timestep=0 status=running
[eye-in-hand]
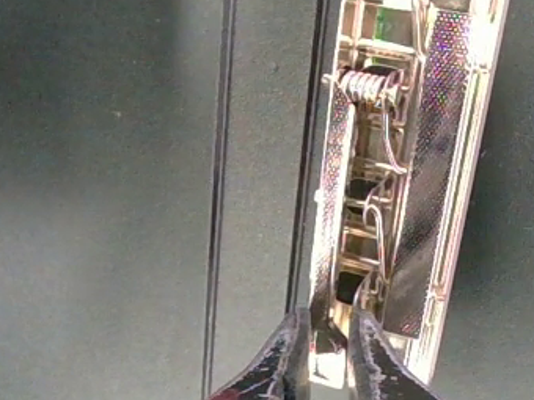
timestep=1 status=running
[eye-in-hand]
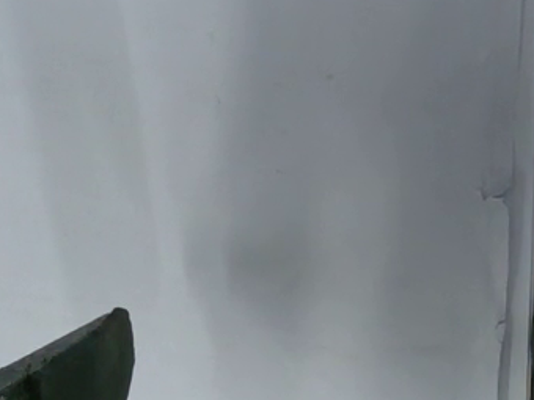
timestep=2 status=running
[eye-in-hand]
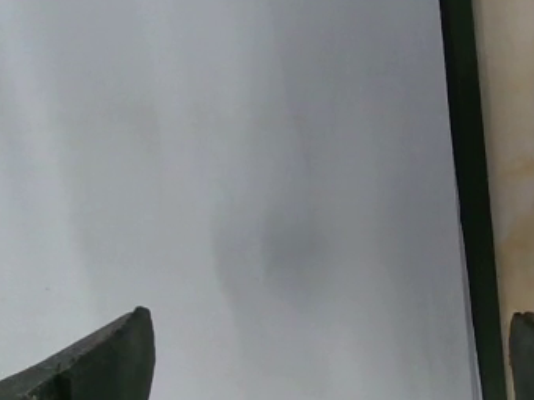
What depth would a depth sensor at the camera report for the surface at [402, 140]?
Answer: 15.4 cm
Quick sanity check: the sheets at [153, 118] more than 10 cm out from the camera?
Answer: yep
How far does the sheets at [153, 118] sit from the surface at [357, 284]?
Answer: 6.7 cm
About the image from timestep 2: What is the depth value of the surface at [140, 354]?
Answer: 14.0 cm
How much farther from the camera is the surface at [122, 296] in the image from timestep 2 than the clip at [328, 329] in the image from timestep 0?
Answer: 4.9 cm
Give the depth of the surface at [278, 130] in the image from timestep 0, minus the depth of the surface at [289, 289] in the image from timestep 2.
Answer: -2.6 cm
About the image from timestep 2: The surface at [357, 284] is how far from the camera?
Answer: 16.8 cm
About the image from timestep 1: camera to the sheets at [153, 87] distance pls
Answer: 16.2 cm
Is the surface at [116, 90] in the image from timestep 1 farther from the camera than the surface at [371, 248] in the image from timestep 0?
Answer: yep
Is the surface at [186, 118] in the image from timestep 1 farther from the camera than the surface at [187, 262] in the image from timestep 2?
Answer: nope
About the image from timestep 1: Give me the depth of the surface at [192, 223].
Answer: 17.1 cm
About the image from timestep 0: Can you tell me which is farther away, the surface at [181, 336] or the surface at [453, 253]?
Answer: the surface at [181, 336]
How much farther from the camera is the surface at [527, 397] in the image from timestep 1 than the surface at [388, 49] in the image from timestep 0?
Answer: 2.0 cm
